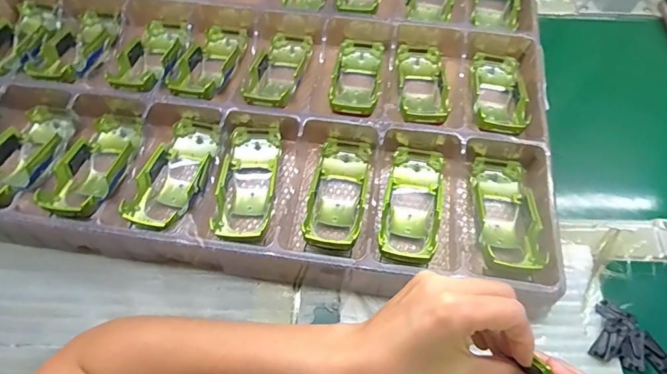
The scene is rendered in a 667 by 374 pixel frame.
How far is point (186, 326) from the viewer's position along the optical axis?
0.313m

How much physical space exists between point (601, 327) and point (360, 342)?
24.9cm

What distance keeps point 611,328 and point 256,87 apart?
0.421 meters

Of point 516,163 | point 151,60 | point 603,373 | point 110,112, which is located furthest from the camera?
point 151,60

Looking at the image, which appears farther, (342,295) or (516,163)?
(516,163)

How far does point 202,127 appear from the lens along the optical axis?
474 mm

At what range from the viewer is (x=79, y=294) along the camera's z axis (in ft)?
1.302

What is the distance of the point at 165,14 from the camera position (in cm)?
54.1

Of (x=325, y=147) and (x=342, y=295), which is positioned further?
(x=325, y=147)

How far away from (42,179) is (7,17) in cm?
25.2

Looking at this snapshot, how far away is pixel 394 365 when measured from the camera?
24.8cm

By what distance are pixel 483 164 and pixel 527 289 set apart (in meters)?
0.143

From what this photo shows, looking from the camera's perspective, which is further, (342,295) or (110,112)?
(110,112)

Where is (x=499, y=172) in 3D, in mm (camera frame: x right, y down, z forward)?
(174, -15, 447)

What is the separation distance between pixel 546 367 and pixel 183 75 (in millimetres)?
445

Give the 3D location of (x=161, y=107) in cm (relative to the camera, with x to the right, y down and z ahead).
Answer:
(-17.9, -8.3, 45.1)

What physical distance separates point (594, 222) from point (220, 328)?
0.377 m

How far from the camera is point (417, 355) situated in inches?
9.63

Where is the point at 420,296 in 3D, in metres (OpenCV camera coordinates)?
(0.051, 0.064, 0.252)

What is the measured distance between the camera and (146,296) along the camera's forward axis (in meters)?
0.396

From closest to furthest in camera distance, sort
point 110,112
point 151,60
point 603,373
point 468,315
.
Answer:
point 468,315
point 603,373
point 110,112
point 151,60

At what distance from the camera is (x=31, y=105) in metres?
0.480

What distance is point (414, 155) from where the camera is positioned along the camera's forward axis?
45.3 cm
